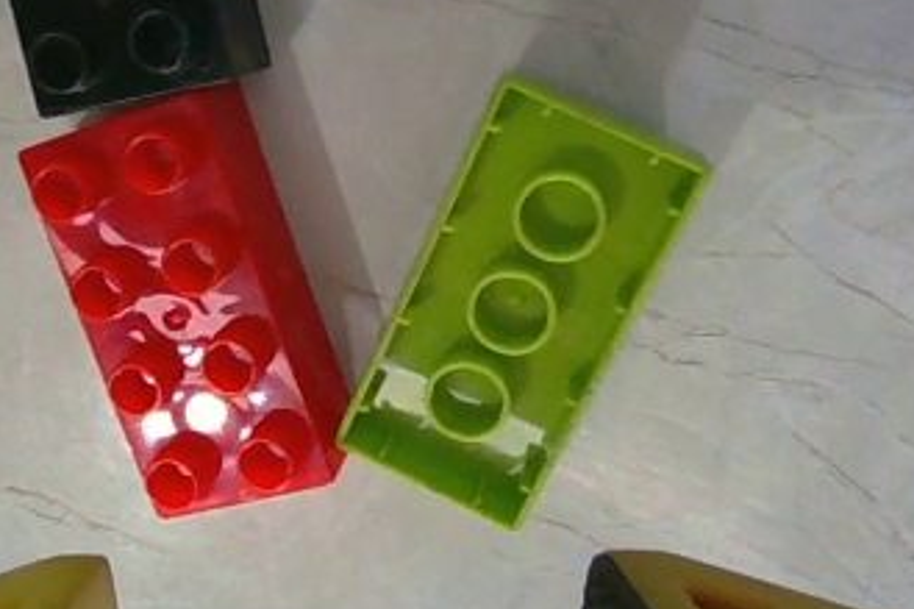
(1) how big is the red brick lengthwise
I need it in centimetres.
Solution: approximately 6.2cm
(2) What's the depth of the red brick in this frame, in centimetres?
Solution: approximately 16.5cm
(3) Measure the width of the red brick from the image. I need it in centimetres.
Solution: approximately 3.5cm
